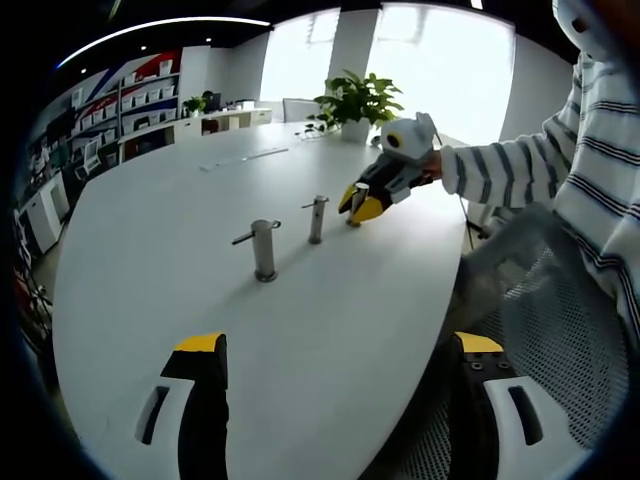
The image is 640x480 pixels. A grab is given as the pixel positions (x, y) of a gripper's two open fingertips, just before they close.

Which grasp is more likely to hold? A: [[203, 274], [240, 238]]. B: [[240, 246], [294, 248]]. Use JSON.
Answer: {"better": "B", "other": "misses"}

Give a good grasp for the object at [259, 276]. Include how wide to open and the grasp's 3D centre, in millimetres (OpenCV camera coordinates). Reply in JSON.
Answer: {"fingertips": [[243, 271], [278, 236]], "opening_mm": 61, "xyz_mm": [-72, 7, 200]}

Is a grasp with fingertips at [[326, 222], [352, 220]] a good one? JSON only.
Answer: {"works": false, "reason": "finger_hits_object"}

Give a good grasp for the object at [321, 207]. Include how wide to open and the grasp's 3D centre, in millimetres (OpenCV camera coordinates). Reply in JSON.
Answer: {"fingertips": [[305, 220], [331, 218]], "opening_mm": 35, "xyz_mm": [-22, -32, 262]}

